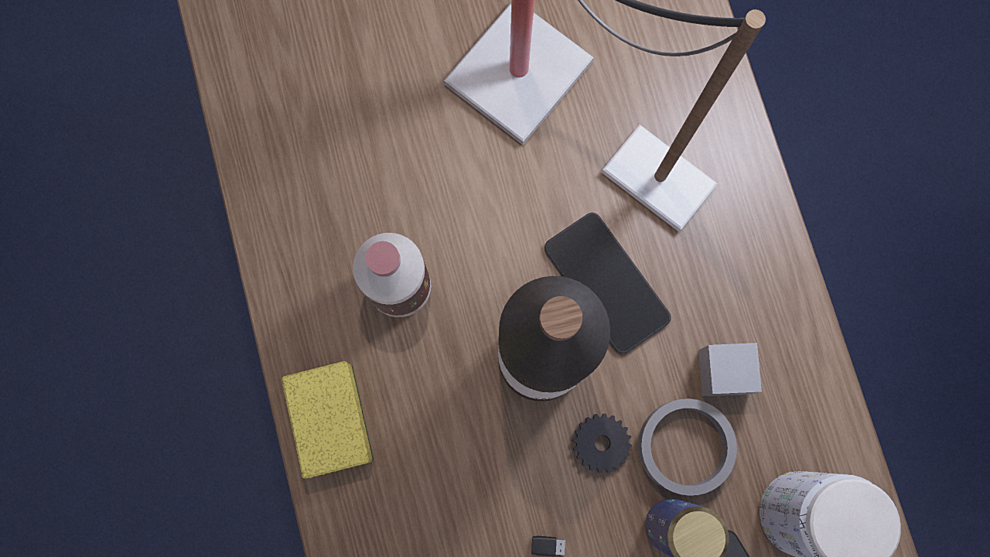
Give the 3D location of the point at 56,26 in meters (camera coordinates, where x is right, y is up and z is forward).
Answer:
(-0.890, 0.511, 1.916)

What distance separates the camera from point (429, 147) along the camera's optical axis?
1.012m

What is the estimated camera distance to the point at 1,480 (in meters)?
1.757

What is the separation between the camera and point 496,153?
1.011 meters

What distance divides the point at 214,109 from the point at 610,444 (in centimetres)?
55.1

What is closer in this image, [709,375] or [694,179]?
[709,375]

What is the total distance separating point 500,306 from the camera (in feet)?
3.221

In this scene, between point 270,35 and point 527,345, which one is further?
point 270,35

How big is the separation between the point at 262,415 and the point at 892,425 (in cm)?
118.6

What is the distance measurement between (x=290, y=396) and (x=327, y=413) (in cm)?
4.1

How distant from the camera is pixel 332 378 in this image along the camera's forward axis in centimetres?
93.1

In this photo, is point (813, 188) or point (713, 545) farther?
point (813, 188)

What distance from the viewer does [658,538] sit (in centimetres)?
86.2

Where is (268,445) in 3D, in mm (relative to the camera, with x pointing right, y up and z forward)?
(-424, -312, 1768)

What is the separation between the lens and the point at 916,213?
1845 millimetres

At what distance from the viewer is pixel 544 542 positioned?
0.931 m

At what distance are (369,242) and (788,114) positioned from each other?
125.8 centimetres
